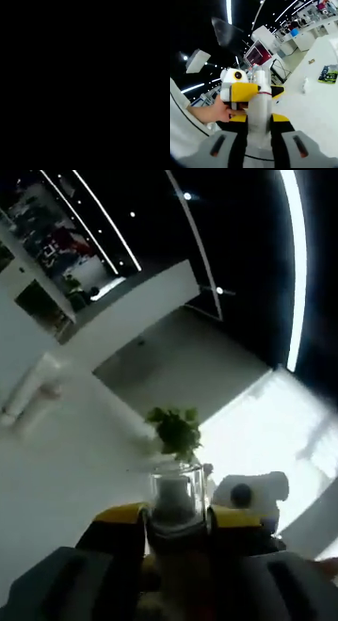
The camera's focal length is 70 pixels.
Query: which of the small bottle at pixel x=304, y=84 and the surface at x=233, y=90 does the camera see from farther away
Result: The small bottle at pixel x=304, y=84.
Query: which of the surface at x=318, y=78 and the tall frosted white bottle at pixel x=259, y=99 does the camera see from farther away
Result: The surface at x=318, y=78.
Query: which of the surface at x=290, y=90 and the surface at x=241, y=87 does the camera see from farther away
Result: The surface at x=290, y=90.
